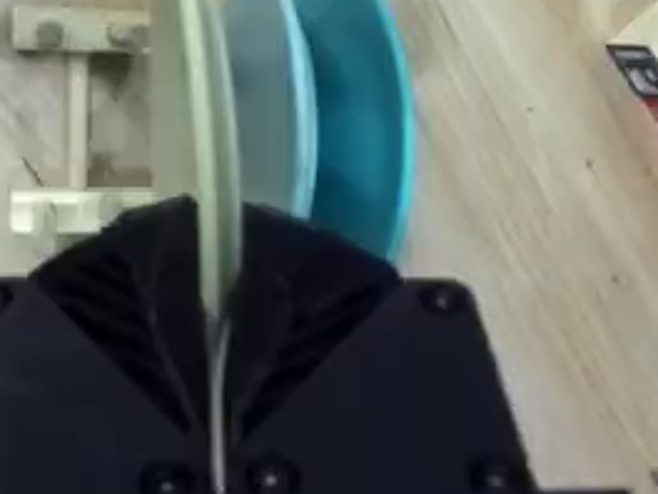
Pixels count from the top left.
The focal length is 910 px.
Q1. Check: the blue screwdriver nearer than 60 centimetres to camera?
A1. No blue screwdriver in view, so I can't say.

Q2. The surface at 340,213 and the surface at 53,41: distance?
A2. Roughly 12.2 centimetres in a straight line.

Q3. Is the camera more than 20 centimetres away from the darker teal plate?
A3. Yes.

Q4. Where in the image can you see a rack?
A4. 68,130

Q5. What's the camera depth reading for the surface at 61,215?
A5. It's roughly 32.8 centimetres from the lens.

